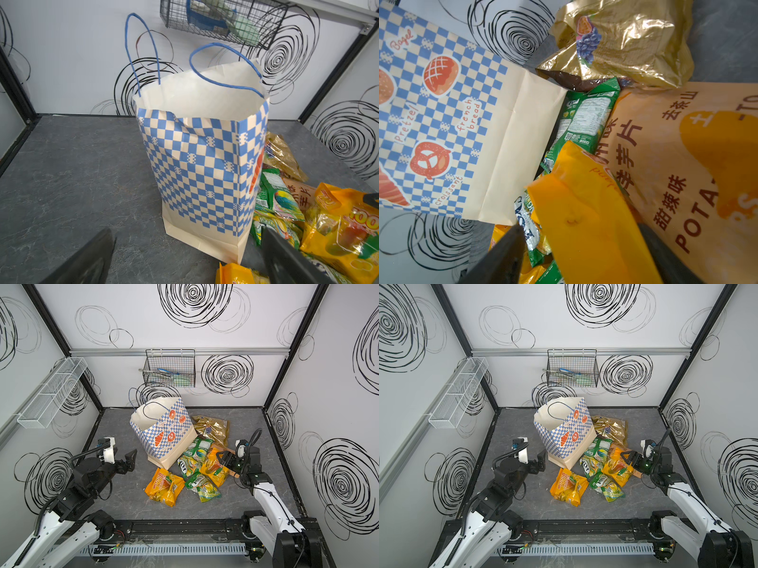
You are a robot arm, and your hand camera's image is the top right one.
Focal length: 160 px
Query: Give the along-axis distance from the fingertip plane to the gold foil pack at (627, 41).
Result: 6.6 in
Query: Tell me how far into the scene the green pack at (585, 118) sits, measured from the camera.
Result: 9.3 in
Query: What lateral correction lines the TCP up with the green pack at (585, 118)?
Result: 0.5 in right
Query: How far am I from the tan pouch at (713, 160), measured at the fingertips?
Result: 4.6 in
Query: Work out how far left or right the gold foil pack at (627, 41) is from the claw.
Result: 2.5 in right
